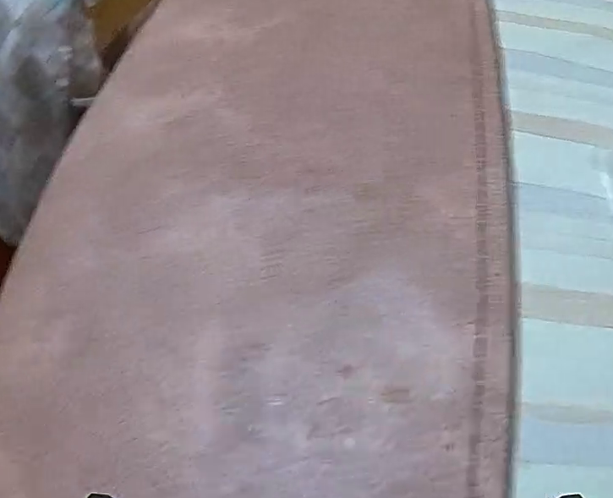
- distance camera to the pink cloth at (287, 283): 167 millimetres
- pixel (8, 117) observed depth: 356 millimetres
